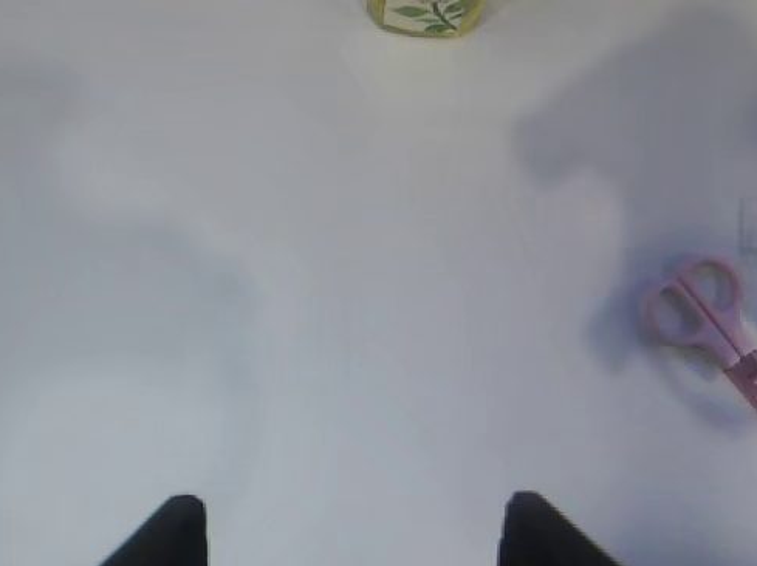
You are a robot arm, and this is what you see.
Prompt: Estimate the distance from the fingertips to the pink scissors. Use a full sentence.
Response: The Euclidean distance from the gripper fingertips to the pink scissors is 12.8 in.

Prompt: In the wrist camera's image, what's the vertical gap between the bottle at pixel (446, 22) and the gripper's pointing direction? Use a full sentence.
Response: To bring the jaws onto the bottle at pixel (446, 22) vertically in the wrist view, the gripper should travel 3.4 in up.

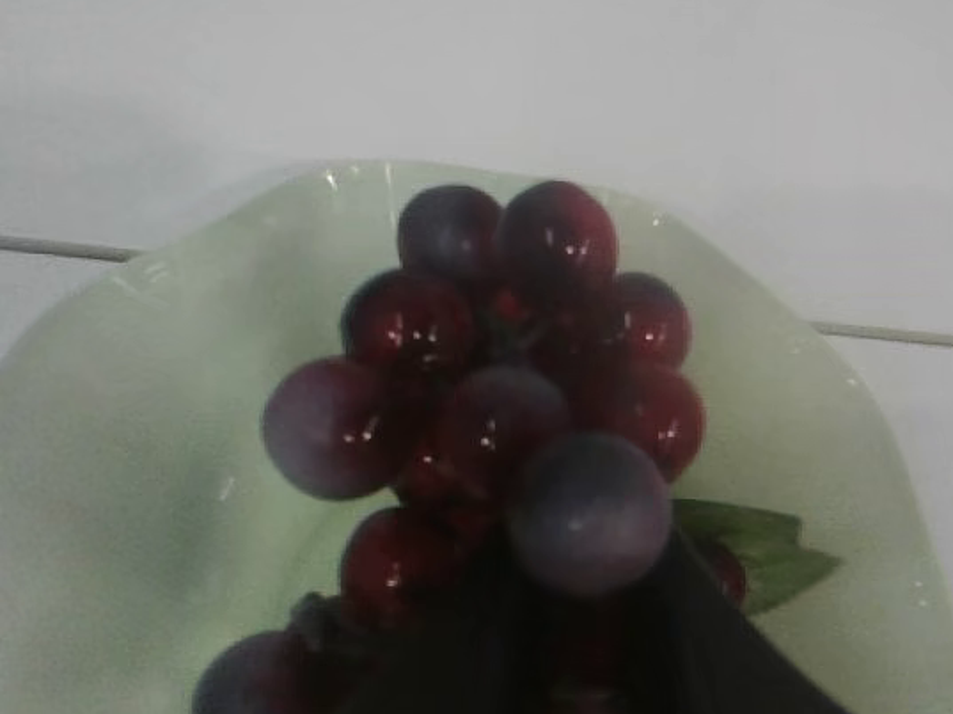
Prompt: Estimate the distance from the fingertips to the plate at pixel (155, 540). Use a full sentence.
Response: The Euclidean distance from the gripper fingertips to the plate is 4.7 in.

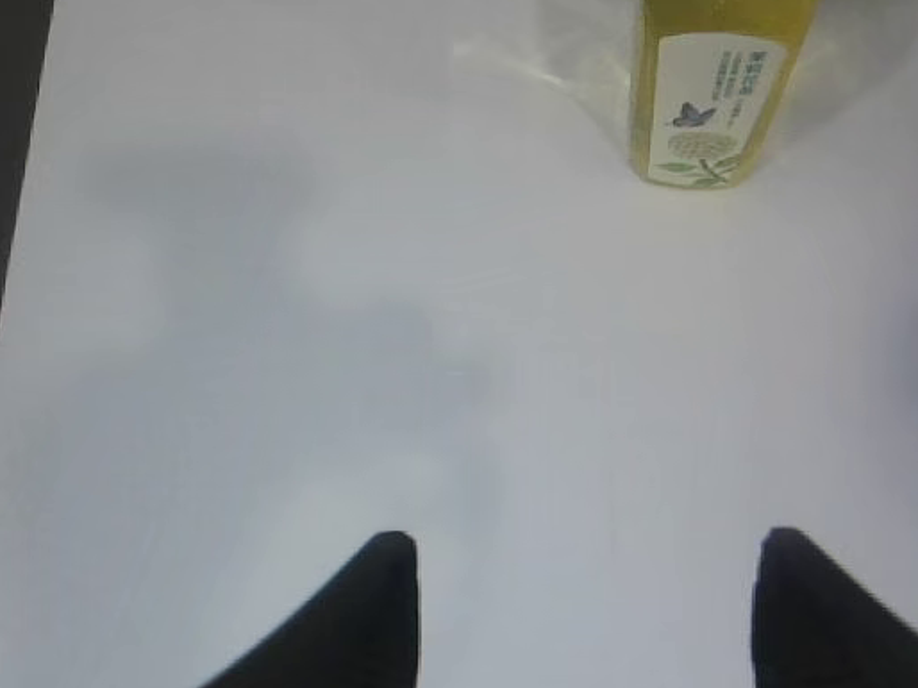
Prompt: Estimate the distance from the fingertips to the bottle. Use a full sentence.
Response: The Euclidean distance from the gripper fingertips to the bottle is 9.0 in.

